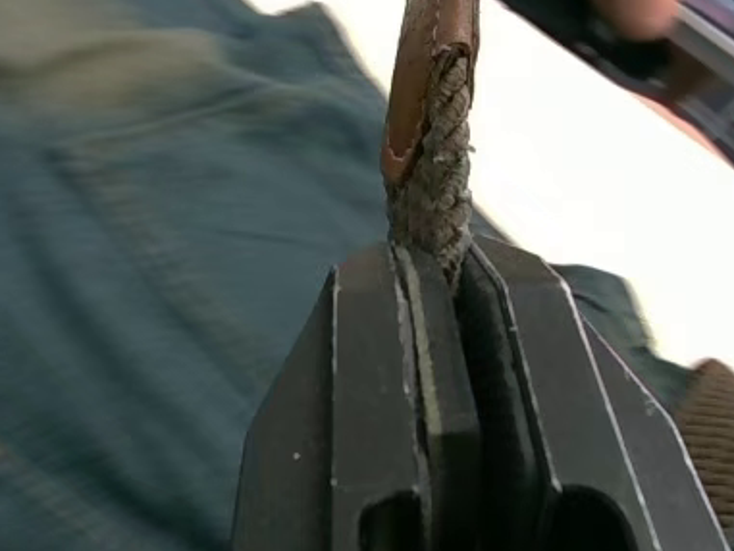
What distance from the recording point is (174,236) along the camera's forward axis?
26.5cm

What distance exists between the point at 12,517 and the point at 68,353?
5.4 cm

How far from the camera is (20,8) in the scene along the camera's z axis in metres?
0.320

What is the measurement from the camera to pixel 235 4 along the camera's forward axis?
399 mm

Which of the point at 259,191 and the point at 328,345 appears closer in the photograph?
the point at 328,345

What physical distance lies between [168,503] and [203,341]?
60 millimetres

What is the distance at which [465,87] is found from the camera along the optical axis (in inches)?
3.31

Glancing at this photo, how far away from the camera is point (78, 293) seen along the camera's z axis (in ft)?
0.752

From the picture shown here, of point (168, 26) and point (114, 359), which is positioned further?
point (168, 26)

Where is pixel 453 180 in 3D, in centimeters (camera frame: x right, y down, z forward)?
(0.9, -1.0, 8.3)

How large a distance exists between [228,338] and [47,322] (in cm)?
5.4

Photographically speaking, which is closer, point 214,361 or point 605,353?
point 605,353

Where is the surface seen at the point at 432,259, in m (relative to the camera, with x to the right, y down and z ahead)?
(0.007, -0.002, 0.083)

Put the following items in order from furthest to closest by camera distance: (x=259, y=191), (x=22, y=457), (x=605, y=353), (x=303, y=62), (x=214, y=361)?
(x=303, y=62) > (x=259, y=191) > (x=214, y=361) > (x=22, y=457) > (x=605, y=353)

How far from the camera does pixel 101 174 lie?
270 mm

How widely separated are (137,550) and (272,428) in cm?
13.1

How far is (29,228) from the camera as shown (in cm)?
23.9

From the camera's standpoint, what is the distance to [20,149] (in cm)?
26.1

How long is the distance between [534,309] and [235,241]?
217mm

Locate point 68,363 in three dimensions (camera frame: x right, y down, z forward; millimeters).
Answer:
(-82, 24, 209)

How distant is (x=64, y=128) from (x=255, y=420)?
24.3 centimetres

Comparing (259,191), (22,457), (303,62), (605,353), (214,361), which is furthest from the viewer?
(303,62)

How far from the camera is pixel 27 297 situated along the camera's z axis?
0.220 meters
